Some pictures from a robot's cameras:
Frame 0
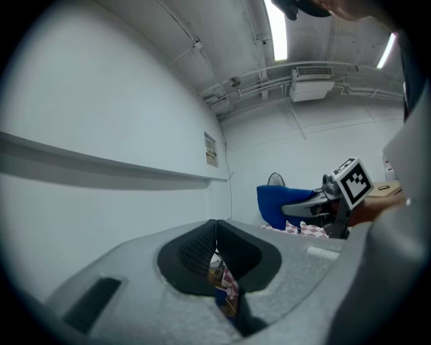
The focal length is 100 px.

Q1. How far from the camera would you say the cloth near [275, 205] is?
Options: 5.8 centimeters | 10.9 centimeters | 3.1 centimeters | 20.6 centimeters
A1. 20.6 centimeters

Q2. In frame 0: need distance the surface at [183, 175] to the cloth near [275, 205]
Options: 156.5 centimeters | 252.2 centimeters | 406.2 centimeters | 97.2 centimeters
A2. 97.2 centimeters

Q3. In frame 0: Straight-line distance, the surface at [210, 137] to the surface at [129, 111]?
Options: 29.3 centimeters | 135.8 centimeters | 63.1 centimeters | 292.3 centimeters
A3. 135.8 centimeters

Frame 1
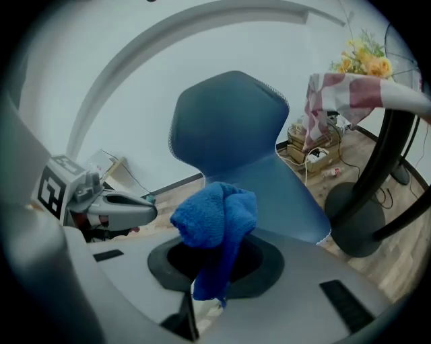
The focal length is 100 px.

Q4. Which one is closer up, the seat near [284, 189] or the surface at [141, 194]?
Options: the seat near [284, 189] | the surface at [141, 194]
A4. the seat near [284, 189]

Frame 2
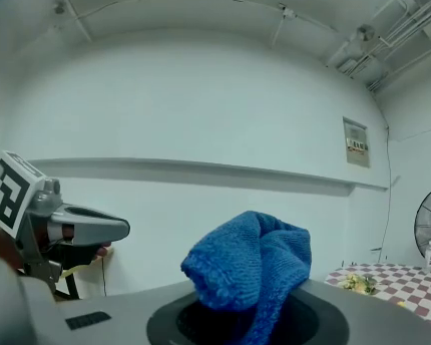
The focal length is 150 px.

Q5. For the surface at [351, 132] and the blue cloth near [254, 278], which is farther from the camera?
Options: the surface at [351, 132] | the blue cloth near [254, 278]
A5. the surface at [351, 132]

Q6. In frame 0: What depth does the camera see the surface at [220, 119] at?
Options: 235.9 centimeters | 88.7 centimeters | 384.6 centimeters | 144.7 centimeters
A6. 235.9 centimeters

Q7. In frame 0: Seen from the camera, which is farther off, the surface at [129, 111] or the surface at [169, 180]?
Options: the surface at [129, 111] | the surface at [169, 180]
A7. the surface at [169, 180]

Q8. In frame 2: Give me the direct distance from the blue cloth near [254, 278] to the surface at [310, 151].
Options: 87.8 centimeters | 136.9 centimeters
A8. 136.9 centimeters

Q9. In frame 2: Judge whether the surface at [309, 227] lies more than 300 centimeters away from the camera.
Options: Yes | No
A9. No

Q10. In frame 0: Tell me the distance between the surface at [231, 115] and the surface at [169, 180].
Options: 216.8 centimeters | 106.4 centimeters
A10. 216.8 centimeters

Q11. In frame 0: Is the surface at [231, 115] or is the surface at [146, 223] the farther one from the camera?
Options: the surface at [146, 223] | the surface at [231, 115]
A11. the surface at [231, 115]

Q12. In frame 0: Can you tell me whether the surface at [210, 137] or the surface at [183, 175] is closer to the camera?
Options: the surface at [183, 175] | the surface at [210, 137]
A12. the surface at [183, 175]

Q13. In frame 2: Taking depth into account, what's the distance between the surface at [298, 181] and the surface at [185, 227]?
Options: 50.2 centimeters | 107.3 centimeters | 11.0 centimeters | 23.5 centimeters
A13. 107.3 centimeters

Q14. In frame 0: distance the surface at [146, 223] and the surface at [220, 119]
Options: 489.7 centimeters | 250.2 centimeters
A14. 250.2 centimeters

